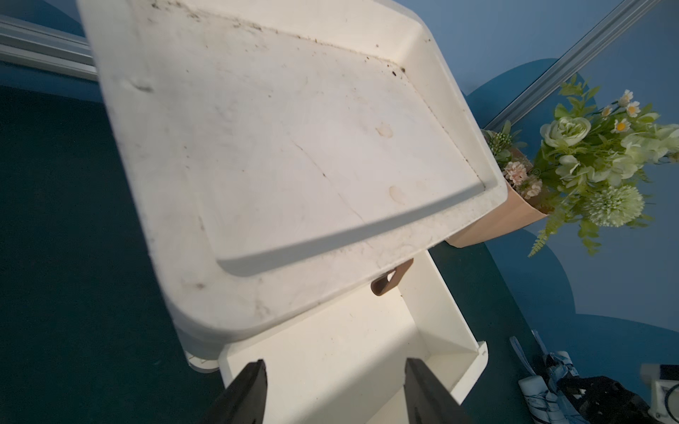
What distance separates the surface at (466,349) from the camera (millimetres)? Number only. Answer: 263
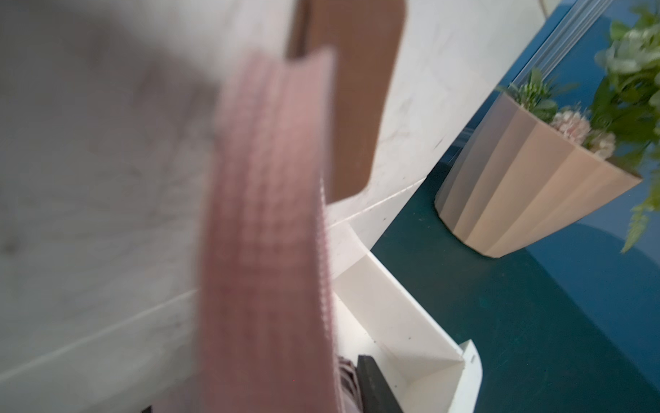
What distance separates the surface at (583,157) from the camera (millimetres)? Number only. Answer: 259
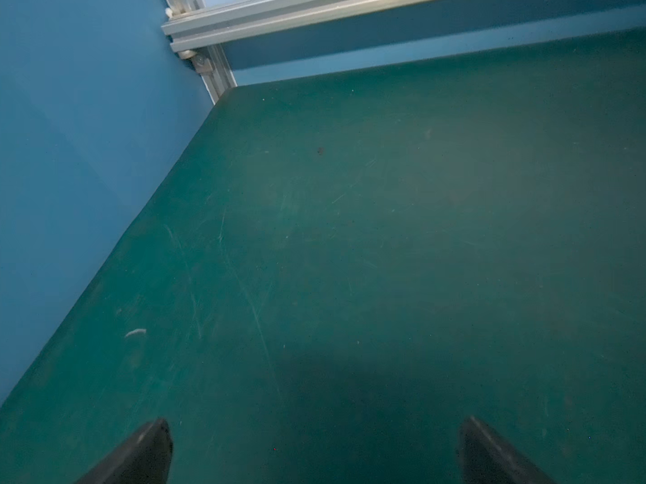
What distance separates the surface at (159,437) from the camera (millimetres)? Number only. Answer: 83
